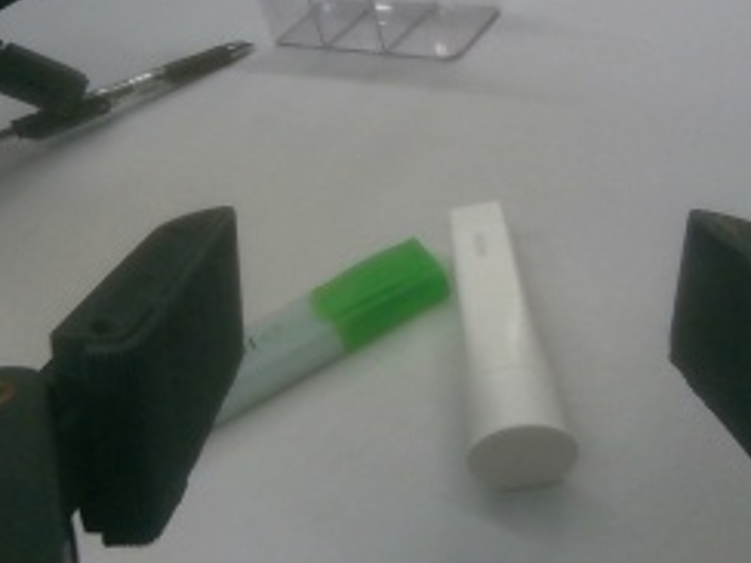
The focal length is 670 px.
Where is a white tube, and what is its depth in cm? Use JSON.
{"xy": [521, 441], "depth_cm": 15.5}
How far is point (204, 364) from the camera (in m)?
0.082
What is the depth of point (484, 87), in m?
0.316
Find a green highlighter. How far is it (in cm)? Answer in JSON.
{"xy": [389, 287], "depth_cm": 21.2}
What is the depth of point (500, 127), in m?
0.289
